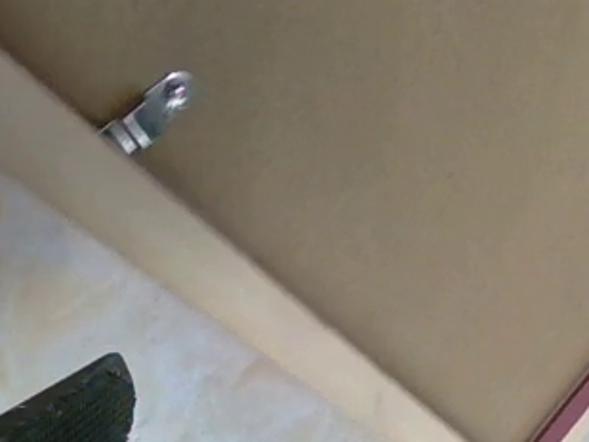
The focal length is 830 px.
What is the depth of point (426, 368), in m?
0.26
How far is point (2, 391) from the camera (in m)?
0.17
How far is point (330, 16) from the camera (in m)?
0.18
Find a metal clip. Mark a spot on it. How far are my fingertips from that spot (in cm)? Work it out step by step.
Where the fingertips would meet: at (374, 377), depth ~ 14.9 cm
Metal clip: at (138, 128), depth ~ 16.3 cm
Forward = object depth - fingertip depth = 16.3 - 14.9 = 1.4 cm
Right of the fingertips ~ -4.7 cm
Down from the fingertips ~ -4.7 cm
Distance = sqrt(forward**2 + right**2 + down**2) = sqrt(1.4**2 + (-4.7)**2 + (-4.7)**2) = 6.8 cm
